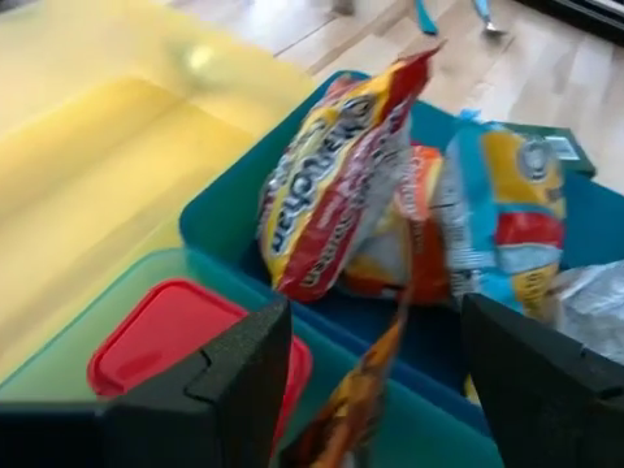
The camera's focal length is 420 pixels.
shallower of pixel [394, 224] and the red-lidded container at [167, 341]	the red-lidded container at [167, 341]
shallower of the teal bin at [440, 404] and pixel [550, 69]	the teal bin at [440, 404]
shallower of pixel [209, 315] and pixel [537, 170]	pixel [209, 315]
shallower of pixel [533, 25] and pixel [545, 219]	pixel [545, 219]
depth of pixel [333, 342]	16.6cm
